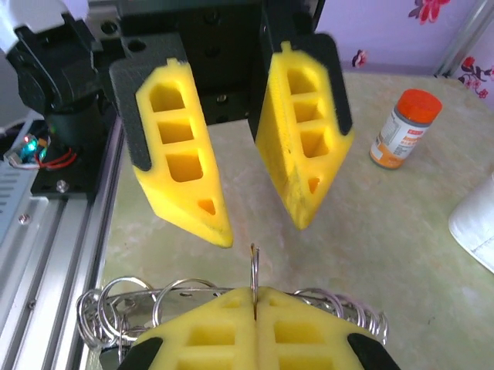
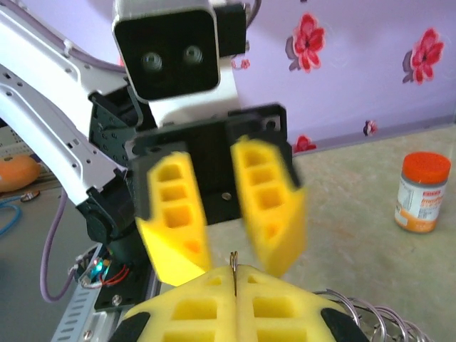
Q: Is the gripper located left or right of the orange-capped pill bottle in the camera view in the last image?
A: left
